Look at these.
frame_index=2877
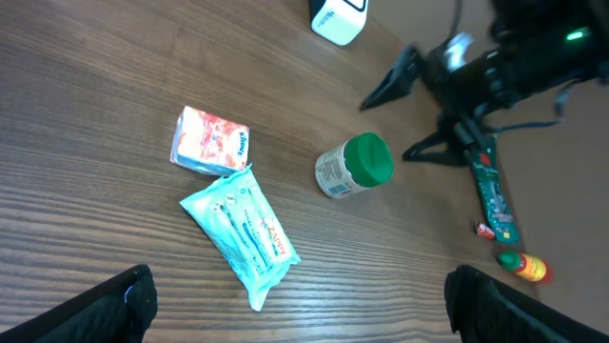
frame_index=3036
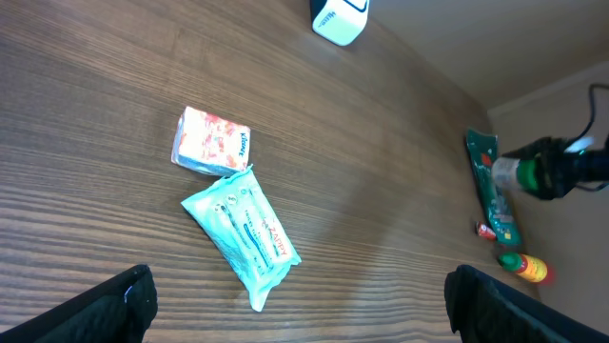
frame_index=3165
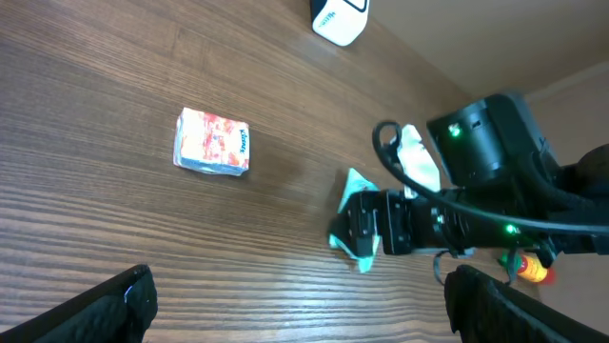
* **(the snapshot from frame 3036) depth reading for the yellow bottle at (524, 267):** 25.8 inches
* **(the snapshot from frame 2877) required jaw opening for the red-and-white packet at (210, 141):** 2.9 inches
